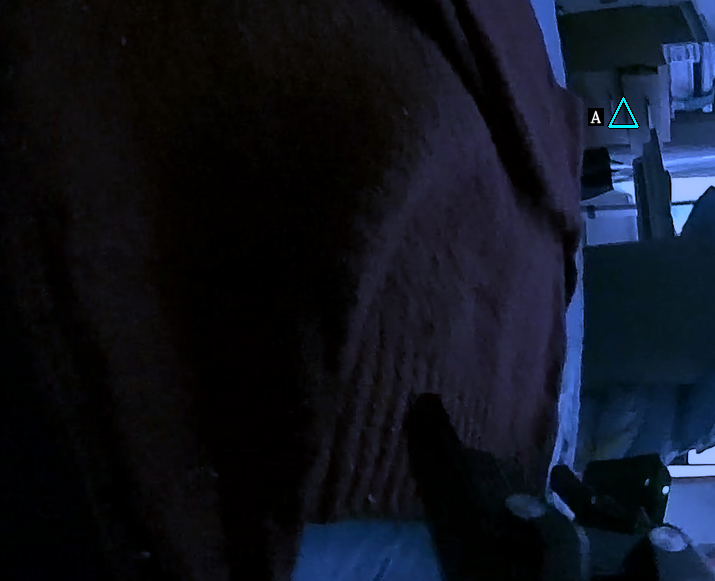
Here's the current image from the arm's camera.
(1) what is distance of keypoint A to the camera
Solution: 190 cm.
